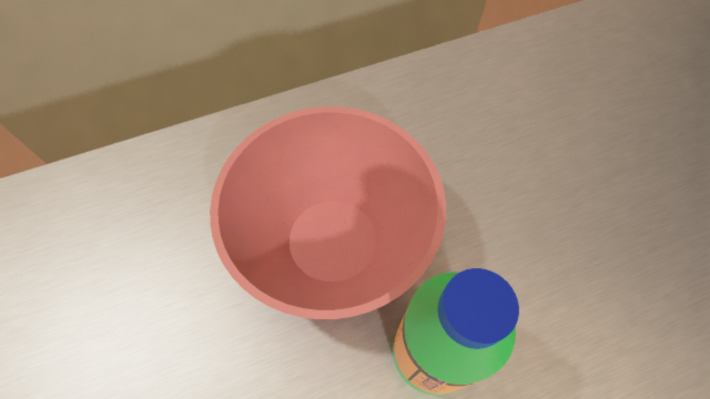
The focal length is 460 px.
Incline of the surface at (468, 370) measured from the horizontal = 63°
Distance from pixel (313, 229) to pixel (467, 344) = 167 mm
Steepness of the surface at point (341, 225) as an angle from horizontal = 0°
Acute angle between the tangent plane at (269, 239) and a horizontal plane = 57°
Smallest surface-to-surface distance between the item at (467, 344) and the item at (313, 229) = 6 mm
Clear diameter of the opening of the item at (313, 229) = 127 mm
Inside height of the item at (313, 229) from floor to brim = 61 mm
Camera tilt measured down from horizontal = 64°
